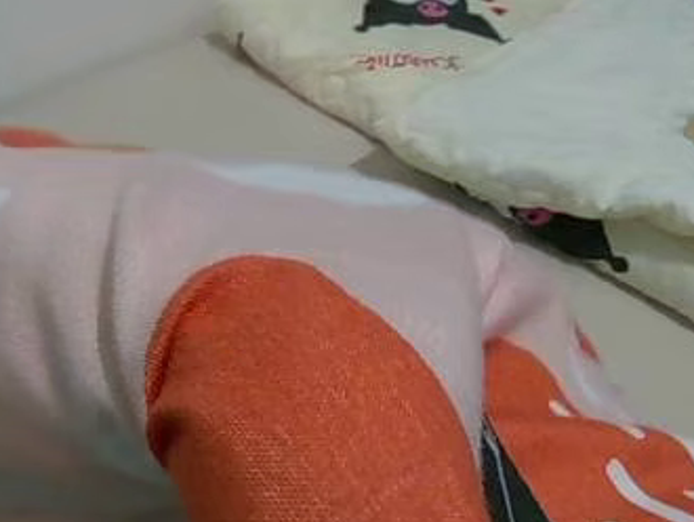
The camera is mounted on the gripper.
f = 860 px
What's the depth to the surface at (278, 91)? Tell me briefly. About 106.5 centimetres from the camera.
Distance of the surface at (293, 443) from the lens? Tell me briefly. Roughly 6.3 centimetres.
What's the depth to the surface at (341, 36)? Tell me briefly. Approximately 109.4 centimetres.
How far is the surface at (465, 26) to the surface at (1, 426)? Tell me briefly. Just about 115.3 centimetres.
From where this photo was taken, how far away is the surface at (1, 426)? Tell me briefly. The camera is 9.7 centimetres from the surface at (1, 426).
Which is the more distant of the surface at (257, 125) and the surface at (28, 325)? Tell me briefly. I'd go with the surface at (257, 125).
